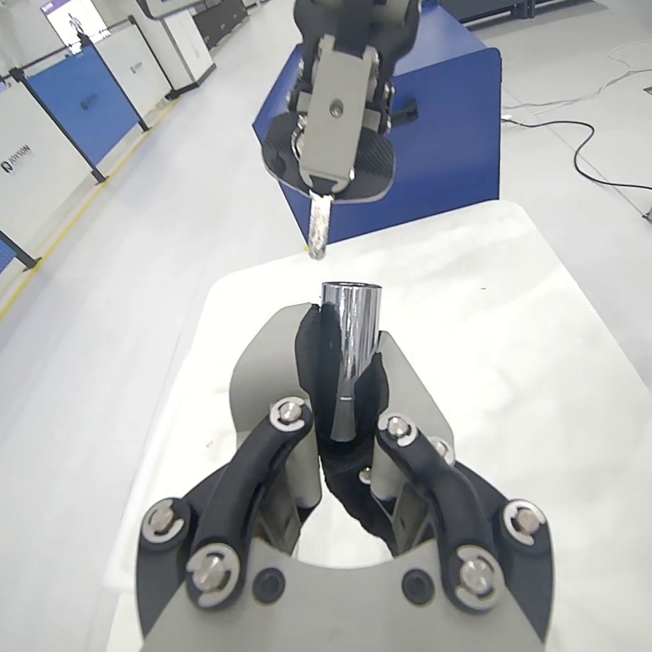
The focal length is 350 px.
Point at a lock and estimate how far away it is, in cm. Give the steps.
Pixel: (350, 329)
Edges: (351, 282), (351, 439)
Apparent span = 439 - 282 = 157 px
Actual span ≈ 5.0 cm
Depth = focal length * actual span / apparent span = 350 * 5.0 / 157 = 11.1 cm
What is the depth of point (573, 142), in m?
1.706
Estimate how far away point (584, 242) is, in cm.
129.8
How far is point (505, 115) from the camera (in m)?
2.067
